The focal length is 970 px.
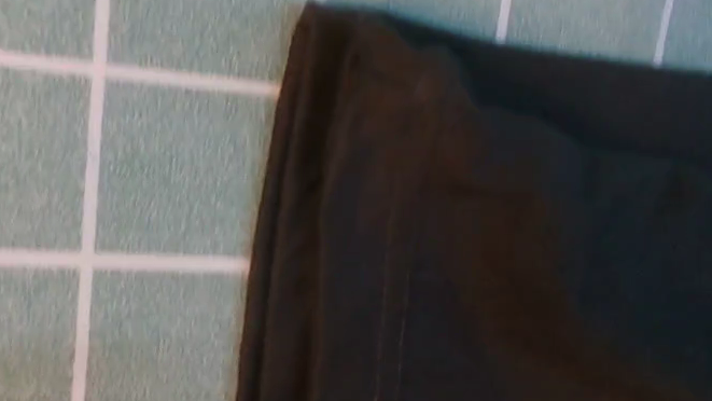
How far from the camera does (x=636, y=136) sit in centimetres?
24.9

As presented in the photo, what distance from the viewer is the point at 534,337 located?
23.9cm

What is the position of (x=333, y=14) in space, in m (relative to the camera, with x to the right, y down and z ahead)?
(-0.005, -0.040, 0.211)

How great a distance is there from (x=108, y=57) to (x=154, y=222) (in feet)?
0.113

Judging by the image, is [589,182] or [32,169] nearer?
[32,169]

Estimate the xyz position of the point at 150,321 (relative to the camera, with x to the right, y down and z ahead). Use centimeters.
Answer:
(-4.3, 2.6, 20.2)

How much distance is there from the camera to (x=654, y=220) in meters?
0.252

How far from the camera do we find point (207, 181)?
0.205 meters

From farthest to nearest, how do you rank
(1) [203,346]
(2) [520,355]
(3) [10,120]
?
(2) [520,355] → (1) [203,346] → (3) [10,120]

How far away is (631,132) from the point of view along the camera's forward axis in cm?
24.8

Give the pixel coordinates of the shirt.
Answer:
(554, 249)

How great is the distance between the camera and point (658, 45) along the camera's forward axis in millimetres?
256

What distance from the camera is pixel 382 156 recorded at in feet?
0.711

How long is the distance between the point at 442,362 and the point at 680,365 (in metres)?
0.070

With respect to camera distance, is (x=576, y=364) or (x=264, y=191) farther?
(x=576, y=364)

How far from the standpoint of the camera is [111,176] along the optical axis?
0.639 feet

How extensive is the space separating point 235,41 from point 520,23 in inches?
2.83

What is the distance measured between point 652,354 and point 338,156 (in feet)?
0.329
